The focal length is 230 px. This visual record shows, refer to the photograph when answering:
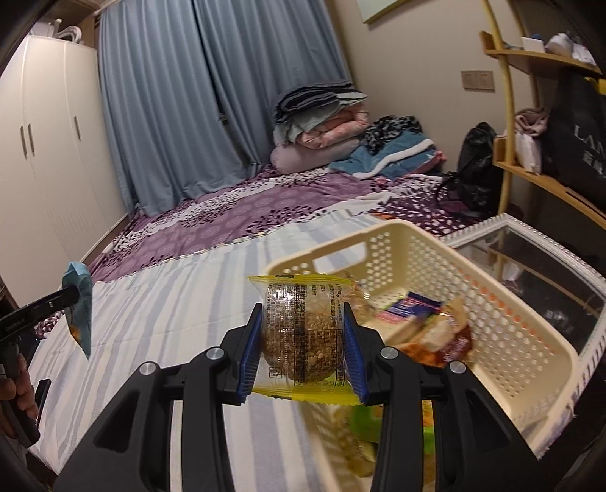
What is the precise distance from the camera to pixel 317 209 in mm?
888

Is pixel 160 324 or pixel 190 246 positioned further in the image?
pixel 190 246

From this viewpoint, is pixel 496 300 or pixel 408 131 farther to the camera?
pixel 408 131

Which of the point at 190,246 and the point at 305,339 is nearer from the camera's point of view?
the point at 305,339

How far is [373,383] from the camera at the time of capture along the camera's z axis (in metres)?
0.065

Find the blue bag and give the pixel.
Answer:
[80,307]

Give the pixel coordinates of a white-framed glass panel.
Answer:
[538, 265]

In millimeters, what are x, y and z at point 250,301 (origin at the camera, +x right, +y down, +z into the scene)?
(-89, 87, 381)

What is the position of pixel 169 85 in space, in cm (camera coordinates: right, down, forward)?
(-89.8, -110.9, 108.5)

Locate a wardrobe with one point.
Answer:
(46,170)

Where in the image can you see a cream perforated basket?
[504,322]

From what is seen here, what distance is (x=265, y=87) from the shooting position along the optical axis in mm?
1386

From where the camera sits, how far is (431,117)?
36.10 inches

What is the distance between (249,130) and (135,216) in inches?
41.43

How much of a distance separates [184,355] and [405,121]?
53.35 inches

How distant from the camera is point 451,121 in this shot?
79.7 cm

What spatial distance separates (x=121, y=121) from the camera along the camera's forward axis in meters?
1.076

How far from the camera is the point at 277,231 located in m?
0.786

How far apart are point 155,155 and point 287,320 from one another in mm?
1684

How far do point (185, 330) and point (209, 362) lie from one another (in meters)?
0.338

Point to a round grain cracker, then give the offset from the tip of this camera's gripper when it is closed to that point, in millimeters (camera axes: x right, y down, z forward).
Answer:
[303, 341], offset (-1, 6, -26)

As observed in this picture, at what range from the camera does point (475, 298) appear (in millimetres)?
177
